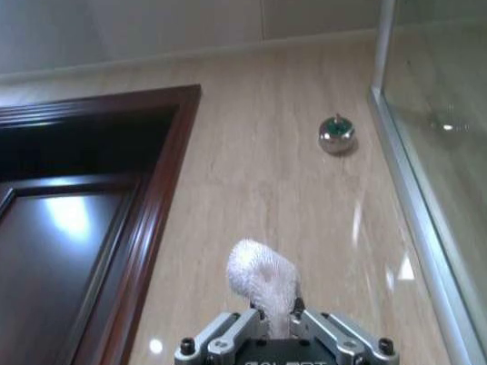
Please check if the metal wall hook at (x=336, y=135)'s width goes beyond 40 millimetres. Answer yes or no. Yes.
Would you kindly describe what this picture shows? A gripper holds a bunched white cloth in front of a glossy beige wall with a round, shiny metal fixture, between a dark wooden door frame on the left and a metal-edged glass panel on the right.
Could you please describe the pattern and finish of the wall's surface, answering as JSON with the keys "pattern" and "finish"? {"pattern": "fine streaks", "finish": "glossy"}
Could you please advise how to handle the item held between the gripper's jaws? Keep a steady but gentle grip on the soft item so that it doesn't slip or tear.
please estimate depth for the metal wall hook at (x=336, y=135)
No need to be exact. Don't use digits. Seven hundred twenty-one millimetres.
